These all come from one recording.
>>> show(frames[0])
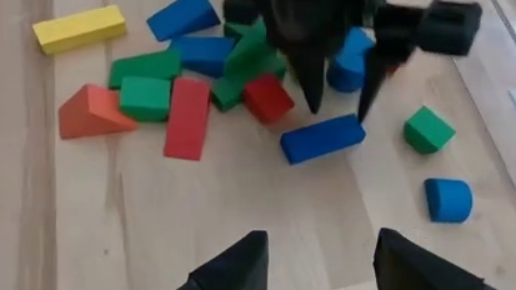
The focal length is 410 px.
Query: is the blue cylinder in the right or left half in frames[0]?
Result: right
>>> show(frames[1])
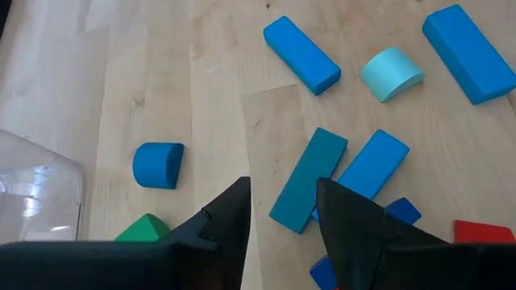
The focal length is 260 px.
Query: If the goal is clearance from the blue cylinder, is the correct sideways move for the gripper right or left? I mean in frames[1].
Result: right
